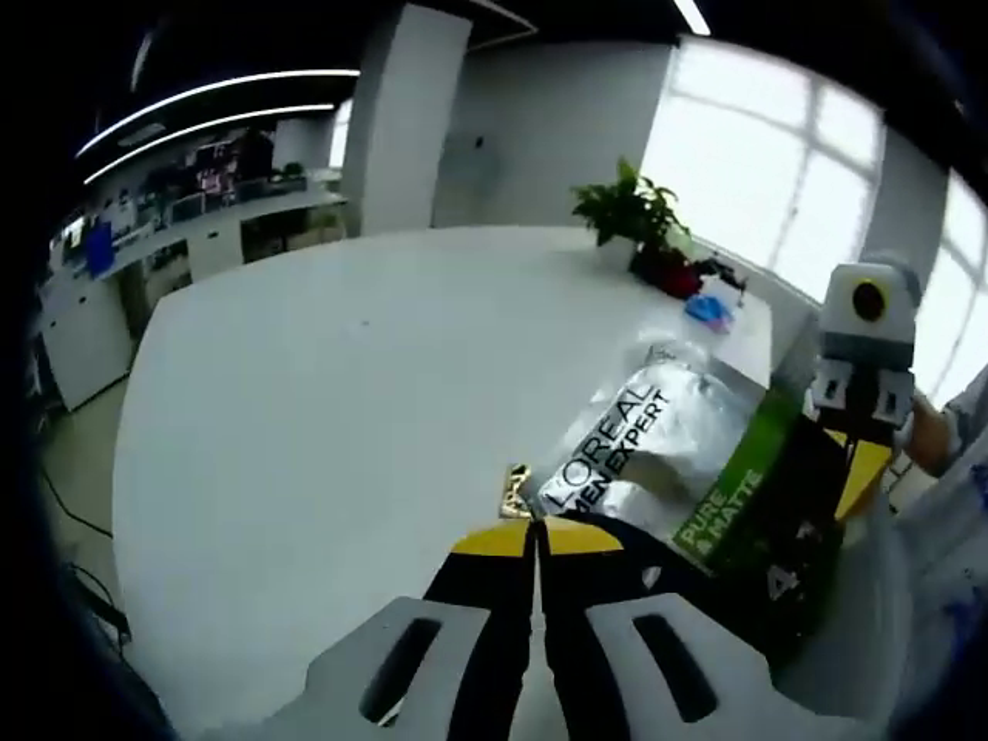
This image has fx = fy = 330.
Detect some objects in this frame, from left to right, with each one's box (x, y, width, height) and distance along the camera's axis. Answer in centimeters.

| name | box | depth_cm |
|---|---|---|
| small gold object | [499, 465, 32, 54] | 28.1 |
| green potted plant | [573, 157, 128, 141] | 85.2 |
| blue plastic object | [685, 293, 48, 39] | 78.7 |

